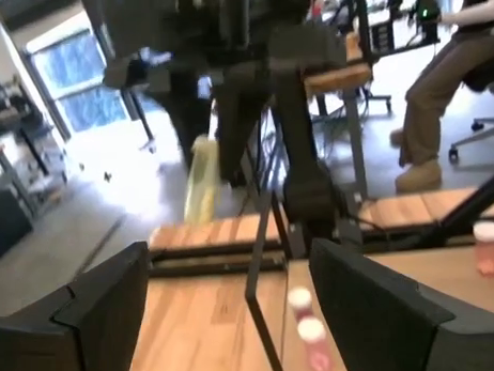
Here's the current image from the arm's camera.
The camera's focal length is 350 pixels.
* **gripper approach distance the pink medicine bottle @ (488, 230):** 25.3 cm
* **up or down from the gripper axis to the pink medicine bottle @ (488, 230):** down
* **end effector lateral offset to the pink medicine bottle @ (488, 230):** right 31.7 cm
